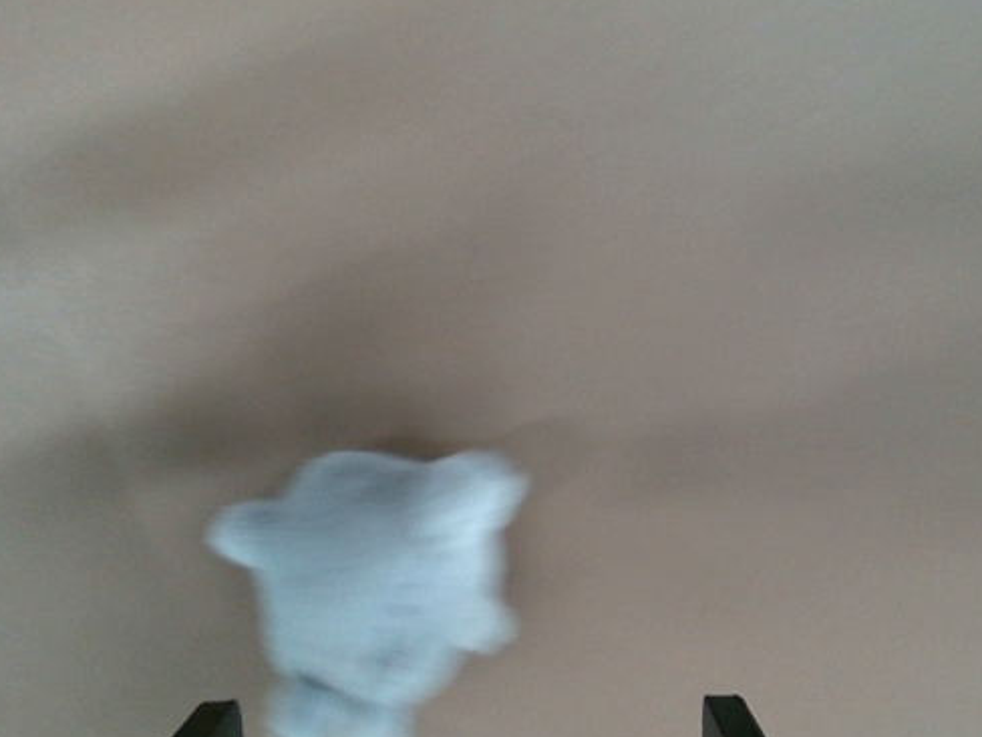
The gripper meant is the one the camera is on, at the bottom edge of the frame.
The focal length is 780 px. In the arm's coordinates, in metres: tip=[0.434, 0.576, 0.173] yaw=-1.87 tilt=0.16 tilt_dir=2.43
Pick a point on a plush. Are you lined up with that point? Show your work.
Plush: pixel (375, 560)
Going straight down, the gripper lands at: (520, 469)
Gap right in the image ≈ -0.048 m
Gap up in the image ≈ -0.016 m
Image right, in the arm's axes = (cos(yaw), sin(yaw)) = (cos(-1.87), sin(-1.87)) = (-0.295, -0.956)
Image up, in the arm's axes = (-sin(yaw), cos(yaw)) = (0.956, -0.295)
Move = gap right · image right + gap up · image up = -0.048 · (-0.295, -0.956) + (-0.016) · (0.956, -0.295) = (-0.001, 0.051) m
Target = tip + move = (0.434, 0.576) + (-0.001, 0.051) = (0.433, 0.627) m
Length of the move = √((-0.001)² + 0.051²) = 0.051 m
Lined up (within 0.02 m)? 0.051 ≥ 0.02, so no
